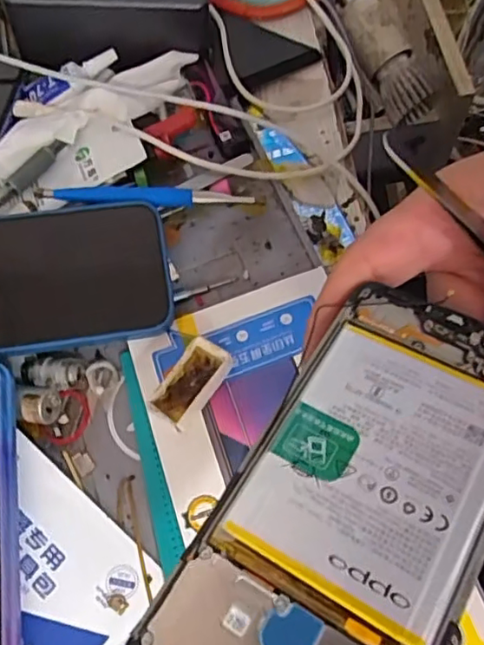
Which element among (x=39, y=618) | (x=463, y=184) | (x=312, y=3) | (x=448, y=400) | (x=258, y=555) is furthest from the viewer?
(x=312, y=3)

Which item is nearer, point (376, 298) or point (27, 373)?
point (376, 298)

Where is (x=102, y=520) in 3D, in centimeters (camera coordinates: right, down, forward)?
(-7.1, 10.1, 28.6)

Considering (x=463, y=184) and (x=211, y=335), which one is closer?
(x=463, y=184)

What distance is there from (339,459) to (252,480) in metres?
0.027

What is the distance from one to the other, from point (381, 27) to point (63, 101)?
24.6cm

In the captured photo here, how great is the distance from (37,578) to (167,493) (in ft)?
0.243

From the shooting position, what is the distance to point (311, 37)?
44.4 centimetres

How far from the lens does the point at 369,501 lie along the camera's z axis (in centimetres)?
16.6

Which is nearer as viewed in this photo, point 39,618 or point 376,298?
point 376,298

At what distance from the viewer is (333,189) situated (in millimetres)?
368

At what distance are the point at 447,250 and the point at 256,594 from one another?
0.454 ft

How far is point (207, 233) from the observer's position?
35.9cm

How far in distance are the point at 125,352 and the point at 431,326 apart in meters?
0.183

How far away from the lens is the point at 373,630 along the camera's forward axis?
147 millimetres

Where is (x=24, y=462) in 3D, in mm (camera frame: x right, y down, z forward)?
(-113, 74, 293)

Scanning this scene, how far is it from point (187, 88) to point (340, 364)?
0.930 feet

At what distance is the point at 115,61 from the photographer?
38.9 centimetres

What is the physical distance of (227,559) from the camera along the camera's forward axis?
16.1cm

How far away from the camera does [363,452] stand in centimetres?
17.5

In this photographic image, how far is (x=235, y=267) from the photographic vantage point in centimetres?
34.7

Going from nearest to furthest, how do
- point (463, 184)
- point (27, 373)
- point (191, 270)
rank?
point (463, 184)
point (27, 373)
point (191, 270)

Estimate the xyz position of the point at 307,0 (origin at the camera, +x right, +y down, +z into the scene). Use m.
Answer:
(0.048, -0.239, 0.440)
